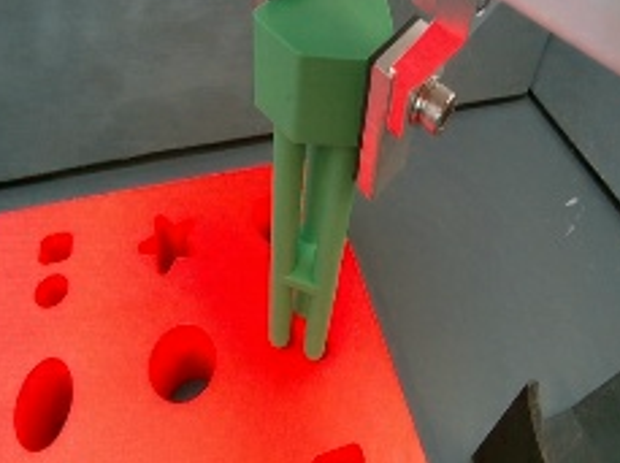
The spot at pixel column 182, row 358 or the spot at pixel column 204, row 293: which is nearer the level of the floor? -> spot at pixel column 182, row 358
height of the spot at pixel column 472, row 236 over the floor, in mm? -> 0
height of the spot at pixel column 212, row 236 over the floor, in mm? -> 50
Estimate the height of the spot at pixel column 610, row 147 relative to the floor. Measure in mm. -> 24
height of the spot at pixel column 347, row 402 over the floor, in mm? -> 50
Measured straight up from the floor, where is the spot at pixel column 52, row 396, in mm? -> 26
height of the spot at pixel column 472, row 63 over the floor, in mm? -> 36
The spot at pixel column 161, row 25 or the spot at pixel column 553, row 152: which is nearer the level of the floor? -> spot at pixel column 553, row 152
